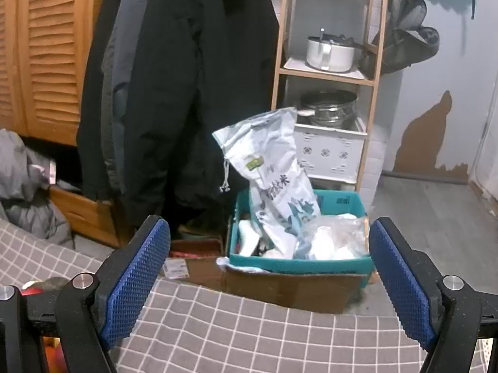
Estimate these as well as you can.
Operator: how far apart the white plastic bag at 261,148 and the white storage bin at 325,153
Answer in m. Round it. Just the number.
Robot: 0.24
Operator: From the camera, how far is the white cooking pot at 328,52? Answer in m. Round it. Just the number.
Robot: 0.82
